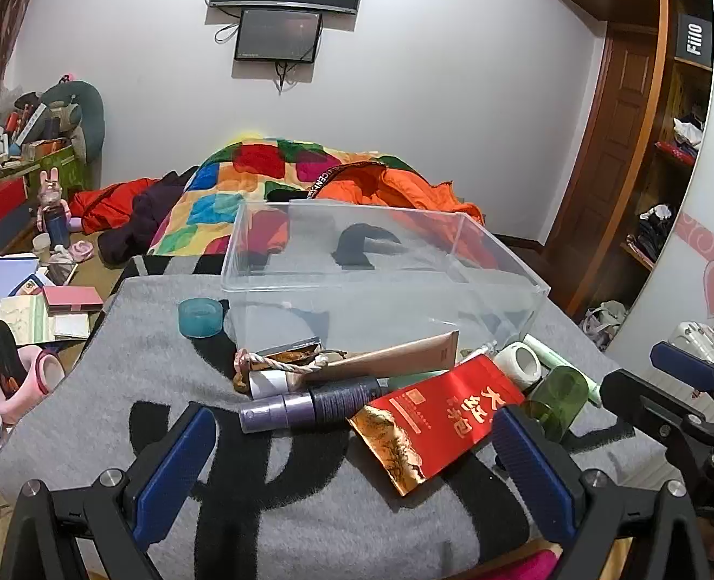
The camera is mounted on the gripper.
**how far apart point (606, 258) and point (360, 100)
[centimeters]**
147 centimetres

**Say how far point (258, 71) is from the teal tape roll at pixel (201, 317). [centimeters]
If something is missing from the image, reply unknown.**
168 centimetres

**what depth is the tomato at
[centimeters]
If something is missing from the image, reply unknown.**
unknown

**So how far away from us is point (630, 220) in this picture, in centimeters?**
110 centimetres

